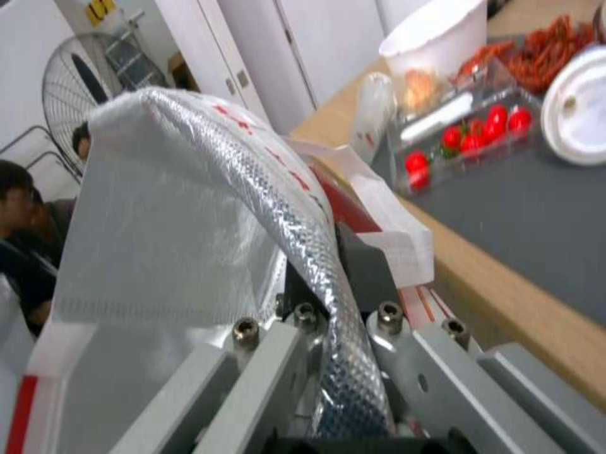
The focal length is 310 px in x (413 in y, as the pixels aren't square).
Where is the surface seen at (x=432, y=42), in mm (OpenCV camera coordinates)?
(237, -257, 555)

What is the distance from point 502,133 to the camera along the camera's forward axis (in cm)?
42.3

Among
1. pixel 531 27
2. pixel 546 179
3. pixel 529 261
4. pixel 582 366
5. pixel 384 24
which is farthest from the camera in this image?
pixel 384 24

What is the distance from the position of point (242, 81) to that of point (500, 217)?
1160 millimetres

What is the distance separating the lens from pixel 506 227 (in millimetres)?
343

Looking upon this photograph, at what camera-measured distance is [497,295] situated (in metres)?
0.298

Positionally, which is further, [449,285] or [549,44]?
[549,44]

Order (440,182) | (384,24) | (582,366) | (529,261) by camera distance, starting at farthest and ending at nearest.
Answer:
(384,24), (440,182), (529,261), (582,366)

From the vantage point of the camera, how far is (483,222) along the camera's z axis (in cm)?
36.5

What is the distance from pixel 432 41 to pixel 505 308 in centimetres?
41.4

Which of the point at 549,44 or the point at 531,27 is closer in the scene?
the point at 549,44

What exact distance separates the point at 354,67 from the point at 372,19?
6.72 inches

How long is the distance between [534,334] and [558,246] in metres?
0.088

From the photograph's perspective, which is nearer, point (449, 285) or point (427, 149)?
point (449, 285)

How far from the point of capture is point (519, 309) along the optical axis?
0.278 metres

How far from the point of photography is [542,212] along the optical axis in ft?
1.089

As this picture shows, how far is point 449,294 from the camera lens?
33.2 cm

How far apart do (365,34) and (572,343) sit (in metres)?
1.308

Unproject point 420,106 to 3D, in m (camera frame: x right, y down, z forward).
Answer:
(0.219, -0.172, 0.566)

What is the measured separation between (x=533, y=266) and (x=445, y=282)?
3.26 inches

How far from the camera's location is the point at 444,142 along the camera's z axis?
18.45 inches

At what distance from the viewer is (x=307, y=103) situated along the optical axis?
1.578 meters

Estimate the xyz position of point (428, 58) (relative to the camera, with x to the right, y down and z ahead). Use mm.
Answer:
(237, -242, 572)
